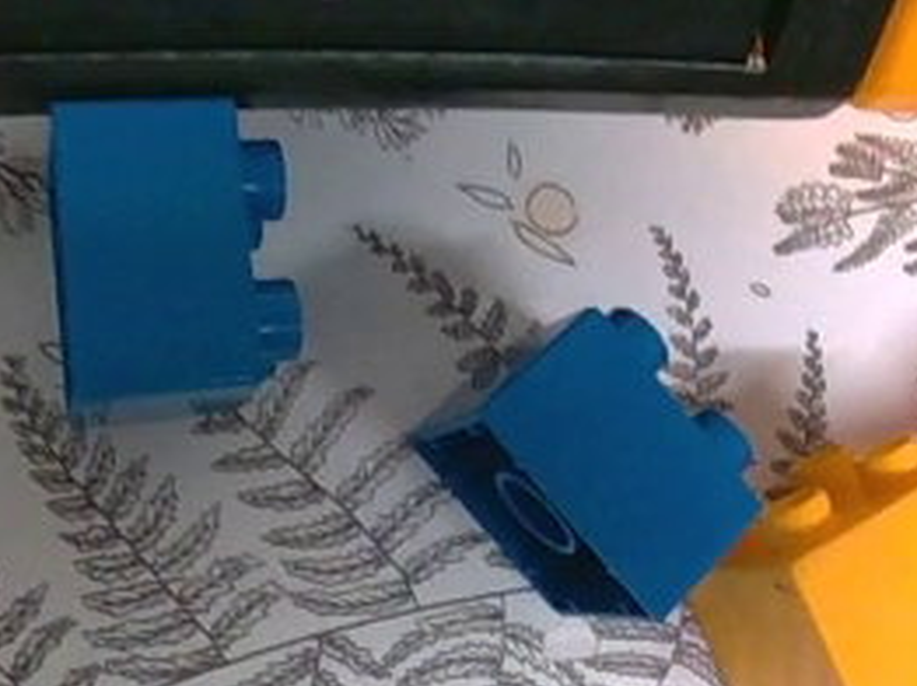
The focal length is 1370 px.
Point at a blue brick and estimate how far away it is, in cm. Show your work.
Pixel: (617, 495)
Edge pixels: (517, 368), (697, 582)
Span in pixels = √((697 - 517)² + (582 - 368)²) = 280 px
Actual span ≈ 3.2 cm
Distance from the camera = focal length · actual span / span in pixels = 1370 · 3.2 / 280 = 15.7 cm
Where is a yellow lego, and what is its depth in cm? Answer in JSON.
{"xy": [883, 624], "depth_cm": 15.9}
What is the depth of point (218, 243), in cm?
14.3
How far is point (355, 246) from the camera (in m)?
0.181
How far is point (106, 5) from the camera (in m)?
0.139
